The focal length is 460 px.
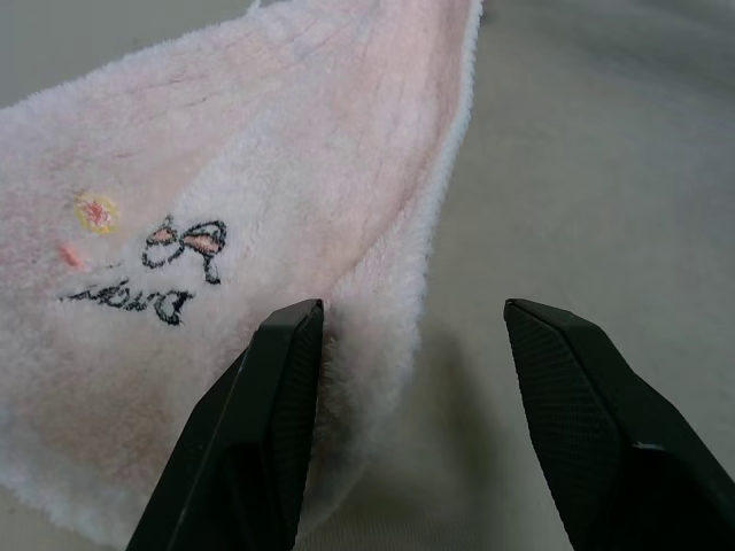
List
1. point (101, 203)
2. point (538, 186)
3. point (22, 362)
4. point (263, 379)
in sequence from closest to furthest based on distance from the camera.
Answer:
1. point (263, 379)
2. point (22, 362)
3. point (101, 203)
4. point (538, 186)

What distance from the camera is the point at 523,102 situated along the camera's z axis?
0.222 m

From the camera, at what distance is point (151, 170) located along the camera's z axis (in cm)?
14.3

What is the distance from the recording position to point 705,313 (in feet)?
0.502

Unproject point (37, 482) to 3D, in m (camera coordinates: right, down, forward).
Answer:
(-0.059, 0.036, 0.078)

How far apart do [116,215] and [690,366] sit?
17.8 cm

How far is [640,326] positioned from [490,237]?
0.056 metres

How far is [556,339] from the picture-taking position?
0.083 meters

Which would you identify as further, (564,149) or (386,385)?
(564,149)

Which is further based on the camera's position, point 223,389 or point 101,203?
point 101,203

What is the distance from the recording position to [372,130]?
0.544 feet

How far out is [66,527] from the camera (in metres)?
0.077

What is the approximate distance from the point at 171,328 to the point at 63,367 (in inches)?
0.89

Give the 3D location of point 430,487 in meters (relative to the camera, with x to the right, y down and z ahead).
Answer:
(0.014, 0.048, 0.103)

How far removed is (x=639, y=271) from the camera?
163 millimetres

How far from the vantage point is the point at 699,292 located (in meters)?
0.160

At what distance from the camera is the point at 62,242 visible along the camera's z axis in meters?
0.122

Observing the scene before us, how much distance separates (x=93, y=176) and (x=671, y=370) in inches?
7.28

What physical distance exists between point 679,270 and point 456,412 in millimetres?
114

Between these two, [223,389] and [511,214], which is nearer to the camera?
[223,389]

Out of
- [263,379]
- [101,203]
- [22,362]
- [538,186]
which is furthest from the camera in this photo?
[538,186]

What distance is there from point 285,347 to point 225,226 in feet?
0.214

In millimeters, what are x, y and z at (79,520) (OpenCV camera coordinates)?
(-50, 42, 76)
